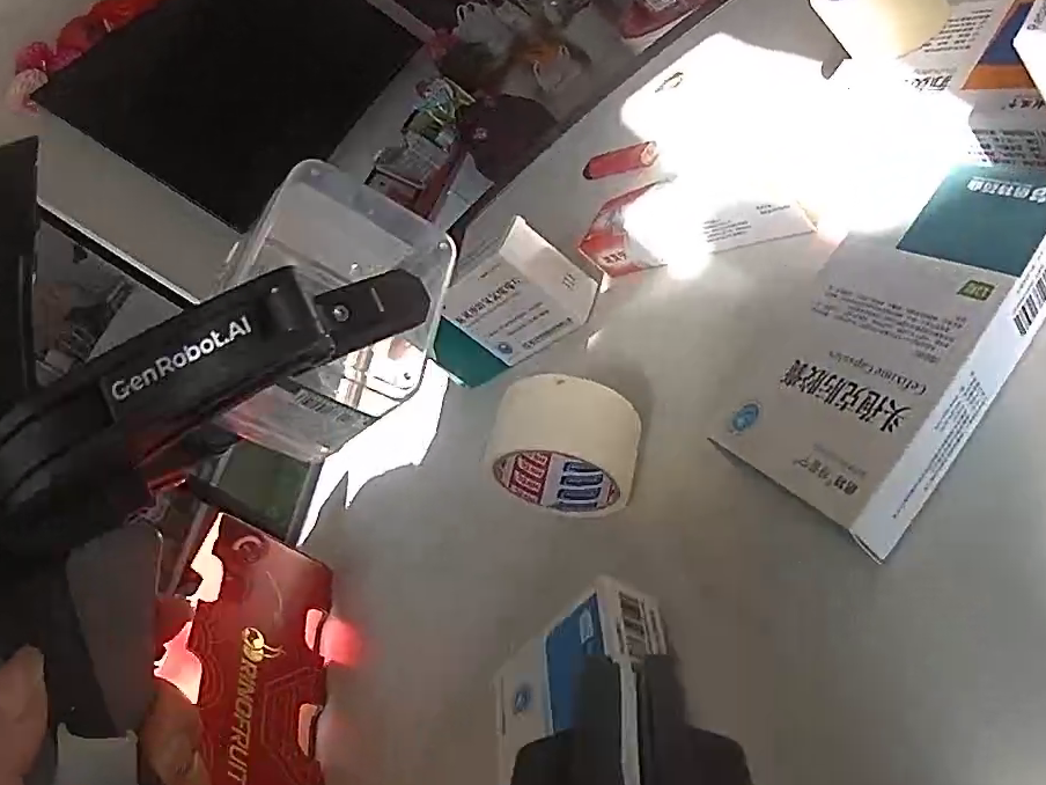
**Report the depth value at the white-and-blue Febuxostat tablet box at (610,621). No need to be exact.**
20 centimetres

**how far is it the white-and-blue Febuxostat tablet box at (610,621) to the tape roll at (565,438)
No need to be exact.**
8 centimetres

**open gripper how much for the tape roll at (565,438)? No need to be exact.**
5 centimetres

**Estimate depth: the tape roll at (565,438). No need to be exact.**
25 centimetres

